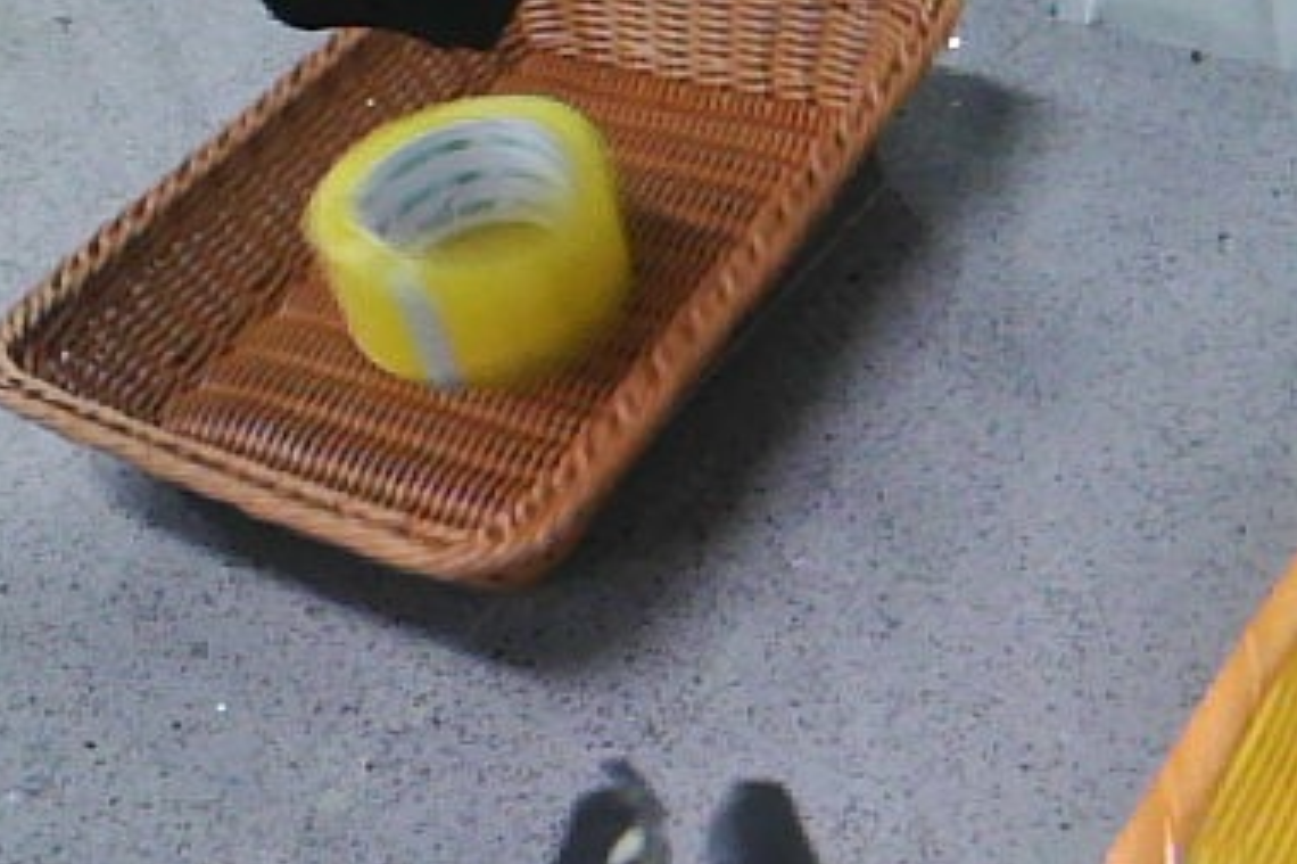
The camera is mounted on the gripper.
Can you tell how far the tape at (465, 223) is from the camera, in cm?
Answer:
I'd say 60.7 cm.
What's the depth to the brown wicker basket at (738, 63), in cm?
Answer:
Its depth is about 71.3 cm.
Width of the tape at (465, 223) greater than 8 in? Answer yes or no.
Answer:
no
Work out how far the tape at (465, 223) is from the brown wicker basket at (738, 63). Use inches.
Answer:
It's about 6.7 in.
